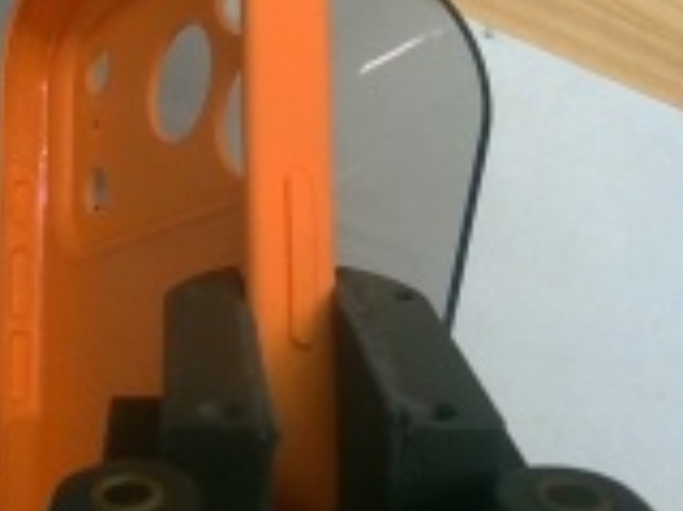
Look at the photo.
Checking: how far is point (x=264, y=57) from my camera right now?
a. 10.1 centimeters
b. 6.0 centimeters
a
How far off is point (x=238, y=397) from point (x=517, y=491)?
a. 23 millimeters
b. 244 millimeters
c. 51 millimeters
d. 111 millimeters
a
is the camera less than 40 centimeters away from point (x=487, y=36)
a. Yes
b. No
a
